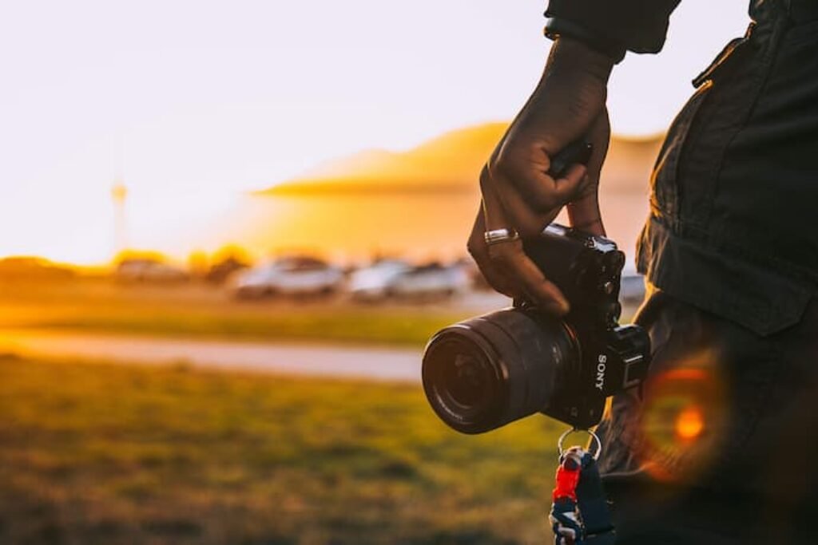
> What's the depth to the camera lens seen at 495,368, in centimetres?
92.3 cm
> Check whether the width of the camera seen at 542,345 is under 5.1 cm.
nope
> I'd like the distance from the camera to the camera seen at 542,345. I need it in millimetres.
941 mm
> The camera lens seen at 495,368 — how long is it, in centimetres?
9.5 cm
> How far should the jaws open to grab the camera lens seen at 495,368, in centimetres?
6.5 cm
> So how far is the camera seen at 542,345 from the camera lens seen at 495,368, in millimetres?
37 mm
